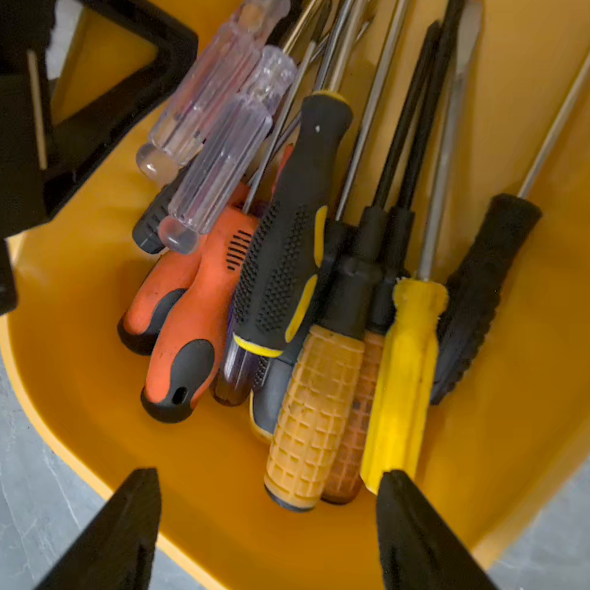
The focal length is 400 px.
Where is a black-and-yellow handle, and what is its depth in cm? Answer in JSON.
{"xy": [285, 251], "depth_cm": 12.6}
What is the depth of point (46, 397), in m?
0.14
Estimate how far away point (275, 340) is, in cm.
12.8
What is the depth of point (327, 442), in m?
0.12
